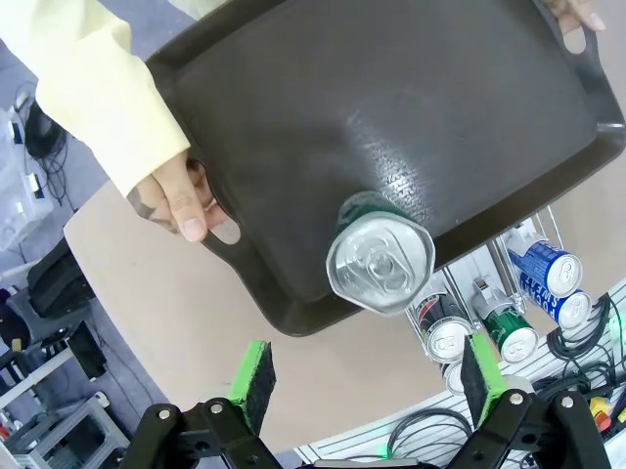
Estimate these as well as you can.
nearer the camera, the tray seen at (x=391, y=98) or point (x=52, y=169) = the tray seen at (x=391, y=98)
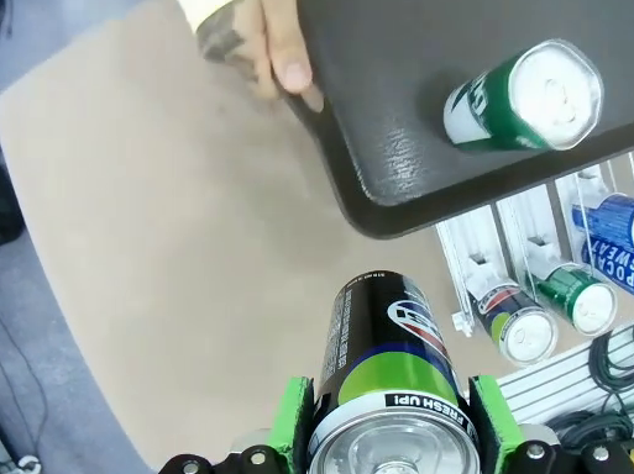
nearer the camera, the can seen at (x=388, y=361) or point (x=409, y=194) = the can seen at (x=388, y=361)
